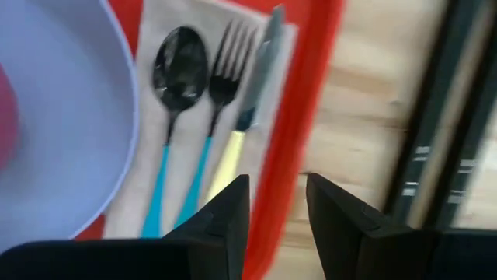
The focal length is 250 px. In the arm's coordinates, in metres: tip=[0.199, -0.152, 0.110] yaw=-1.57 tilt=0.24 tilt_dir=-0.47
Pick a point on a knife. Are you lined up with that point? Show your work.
Knife: pixel (260, 74)
Going straight down, the gripper lands at: (251, 143)
Offset right in the picture ~ 0.008 m
Offset up in the picture ~ 0.059 m
Picture right, in the arm's axes = (cos(yaw), sin(yaw)) = (cos(-1.57), sin(-1.57)) = (0.001, -1.000)
Picture up, in the arm's axes = (-sin(yaw), cos(yaw)) = (1.000, 0.001)
Move = offset right * picture right + offset up * picture up = 0.008 * (0.001, -1.000) + 0.059 * (1.000, 0.001) = (0.059, -0.008) m
Target = tip + move = (0.199, -0.152) + (0.059, -0.008) = (0.258, -0.160) m
Distance to move = sqrt(0.059**2 + (-0.008)**2) = 0.060 m
Lined up (within 0.02 m)? 0.060 >= 0.02, so no
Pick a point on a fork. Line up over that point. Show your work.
Fork: pixel (230, 54)
Going straight down, the gripper lands at: (251, 143)
Offset right in the picture ~ -0.017 m
Offset up in the picture ~ 0.074 m
Picture right, in the arm's axes = (cos(yaw), sin(yaw)) = (cos(-1.57), sin(-1.57)) = (0.001, -1.000)
Picture up, in the arm's axes = (-sin(yaw), cos(yaw)) = (1.000, 0.001)
Move = offset right * picture right + offset up * picture up = -0.017 * (0.001, -1.000) + 0.074 * (1.000, 0.001) = (0.074, 0.017) m
Target = tip + move = (0.199, -0.152) + (0.074, 0.017) = (0.273, -0.135) m
Distance to move = sqrt(0.074**2 + 0.017**2) = 0.076 m
Lined up to begin with (within 0.02 m)? 0.076 >= 0.02, so no
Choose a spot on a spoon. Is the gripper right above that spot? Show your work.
Spoon: pixel (180, 57)
Going straight down, the gripper lands at: (251, 143)
Offset right in the picture ~ -0.057 m
Offset up in the picture ~ 0.071 m
Picture right, in the arm's axes = (cos(yaw), sin(yaw)) = (cos(-1.57), sin(-1.57)) = (0.001, -1.000)
Picture up, in the arm's axes = (-sin(yaw), cos(yaw)) = (1.000, 0.001)
Move = offset right * picture right + offset up * picture up = -0.057 * (0.001, -1.000) + 0.071 * (1.000, 0.001) = (0.071, 0.057) m
Target = tip + move = (0.199, -0.152) + (0.071, 0.057) = (0.270, -0.095) m
Distance to move = sqrt(0.071**2 + 0.057**2) = 0.091 m
Lined up (within 0.02 m)? 0.091 >= 0.02, so no
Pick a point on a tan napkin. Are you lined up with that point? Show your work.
Tan napkin: pixel (147, 183)
Going straight down, the gripper lands at: (251, 143)
Offset right in the picture ~ -0.089 m
Offset up in the picture ~ -0.033 m
Picture right, in the arm's axes = (cos(yaw), sin(yaw)) = (cos(-1.57), sin(-1.57)) = (0.001, -1.000)
Picture up, in the arm's axes = (-sin(yaw), cos(yaw)) = (1.000, 0.001)
Move = offset right * picture right + offset up * picture up = -0.089 * (0.001, -1.000) + (-0.033) * (1.000, 0.001) = (-0.033, 0.089) m
Target = tip + move = (0.199, -0.152) + (-0.033, 0.089) = (0.166, -0.063) m
Distance to move = sqrt((-0.033)**2 + 0.089**2) = 0.095 m
Lined up (within 0.02 m)? 0.095 >= 0.02, so no
